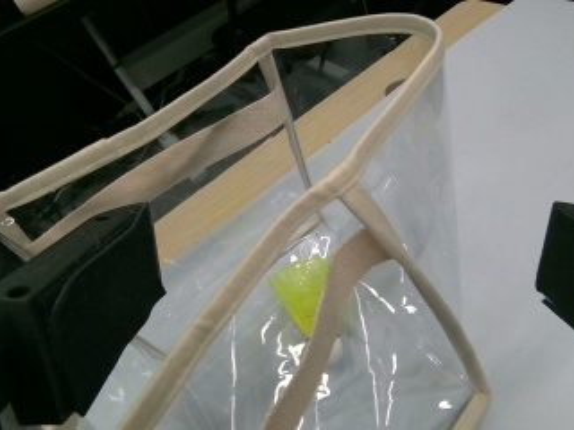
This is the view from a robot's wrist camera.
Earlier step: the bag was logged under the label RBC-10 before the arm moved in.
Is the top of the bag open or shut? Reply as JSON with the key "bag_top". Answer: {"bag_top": "open"}
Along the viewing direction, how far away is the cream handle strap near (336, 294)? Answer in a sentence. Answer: In camera coordinates, the cream handle strap near (336, 294) has a depth of 17.3 cm.
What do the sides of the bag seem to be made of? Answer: They seem to be made of clear, flexible plastic.
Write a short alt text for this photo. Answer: A clear bag with beige trim stands on a table between black gripper fingers, with a yellow-green shuttlecock showing through it.
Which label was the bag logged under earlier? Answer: The bag was logged under the label RBC-10.
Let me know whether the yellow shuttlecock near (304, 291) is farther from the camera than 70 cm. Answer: No
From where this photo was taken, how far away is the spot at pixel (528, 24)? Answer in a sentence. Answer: The picture puts the spot at pixel (528, 24) at a depth of 51.1 cm.
